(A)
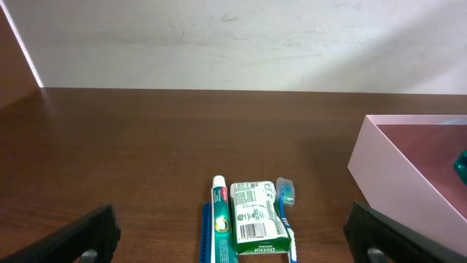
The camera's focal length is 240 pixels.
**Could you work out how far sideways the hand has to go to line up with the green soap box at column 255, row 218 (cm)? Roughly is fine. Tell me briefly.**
I'd say 2 centimetres right.

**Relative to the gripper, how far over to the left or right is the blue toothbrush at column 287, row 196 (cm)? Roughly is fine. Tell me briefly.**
Something like 7 centimetres right.

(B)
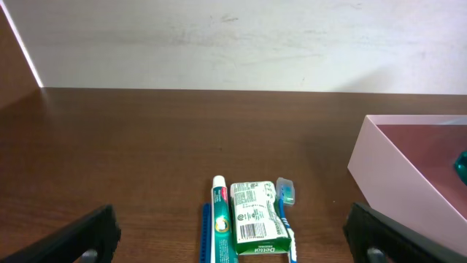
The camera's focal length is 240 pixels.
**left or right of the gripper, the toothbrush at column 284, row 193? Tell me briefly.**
right

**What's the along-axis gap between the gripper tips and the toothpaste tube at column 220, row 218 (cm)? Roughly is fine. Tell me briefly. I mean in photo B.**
The toothpaste tube at column 220, row 218: 13 centimetres.

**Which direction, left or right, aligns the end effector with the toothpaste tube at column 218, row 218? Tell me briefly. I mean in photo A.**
Left!

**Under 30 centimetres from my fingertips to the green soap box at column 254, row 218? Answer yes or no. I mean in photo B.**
Yes.

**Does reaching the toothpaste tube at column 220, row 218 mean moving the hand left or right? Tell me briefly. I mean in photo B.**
Should be left.

